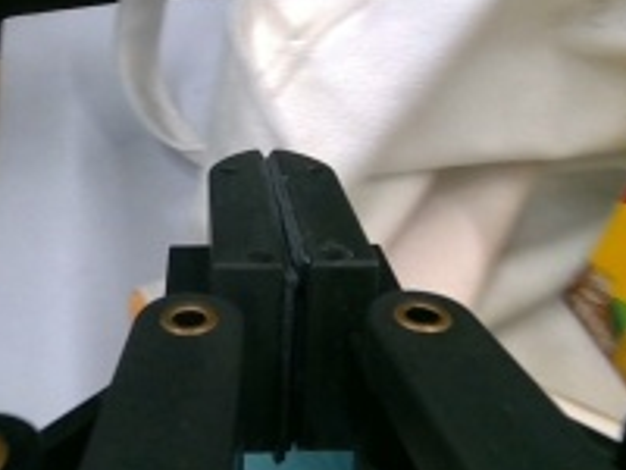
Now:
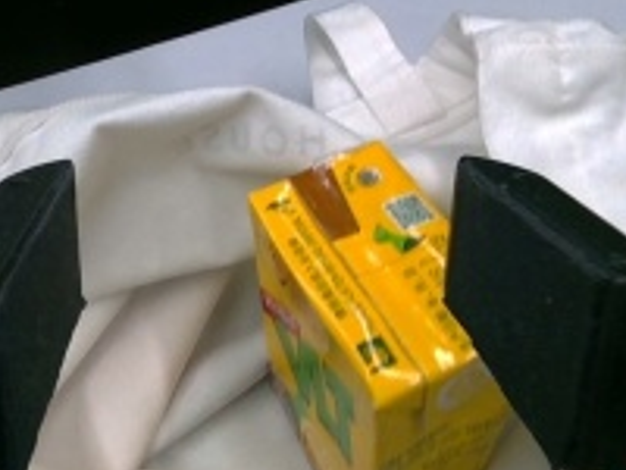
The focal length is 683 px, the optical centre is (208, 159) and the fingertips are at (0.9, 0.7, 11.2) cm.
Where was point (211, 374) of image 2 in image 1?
[520, 273]
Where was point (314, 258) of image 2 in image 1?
out of view
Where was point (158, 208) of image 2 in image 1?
[508, 83]
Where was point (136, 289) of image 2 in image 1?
[446, 170]
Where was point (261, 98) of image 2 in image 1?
out of view
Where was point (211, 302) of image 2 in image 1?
[522, 199]
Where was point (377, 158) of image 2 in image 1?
out of view
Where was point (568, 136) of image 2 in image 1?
out of view
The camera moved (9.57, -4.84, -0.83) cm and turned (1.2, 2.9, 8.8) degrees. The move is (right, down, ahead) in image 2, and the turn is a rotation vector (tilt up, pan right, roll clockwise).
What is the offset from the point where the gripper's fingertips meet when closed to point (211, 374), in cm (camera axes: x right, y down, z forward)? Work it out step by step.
Same point in image 1: (520, 273)
Lens distortion: small
With the camera's turn undone = (520, 273) rotated by (-1.2, -2.9, -8.8) degrees = (495, 239)
Parallax in x = 495 − 211 = 284 px
Pixels from centre = 495 − 208 = 287 px
Depth = (focal length × move right − pixels from centre × move ahead) / parallax = (683 × 9.57 − 287 × (-0.83)) / 284 = (6536.31 − (-238.21)) / 284 = 6774.52 / 284 = 23.9 cm
Right of the camera = (x − centre x) × depth / focal length = (211 − 208) × 23.9 / 683 = 0.1 cm
Down from the camera = (y − centre y) × depth / focal length = (374 − 159) × 23.9 / 683 = 7.5 cm
From the fingertips = (right, down, depth) − fingertips = (0.1, 7.5, 23.9) − (0.9, 0.7, 11.2) = (-0.8, 6.8, 12.7) cm
Between the fingers? no
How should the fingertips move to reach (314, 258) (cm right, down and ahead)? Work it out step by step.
Same point in image 1: out of view, so can't triangulate
Estimated depth ≈ 15.8 cm
Right of the camera = (x − centre x) × depth / focal length = (314 − 208) × 15.8 / 683 = 2.5 cm
Down from the camera = (y − centre y) × depth / focal length = (258 − 159) × 15.8 / 683 = 2.3 cm
From the fingertips = (right, down, depth) − fingertips = (2.5, 2.3, 15.8) − (0.9, 0.7, 11.2) = (1.6, 1.6, 4.6) cm
Between the fingers? no
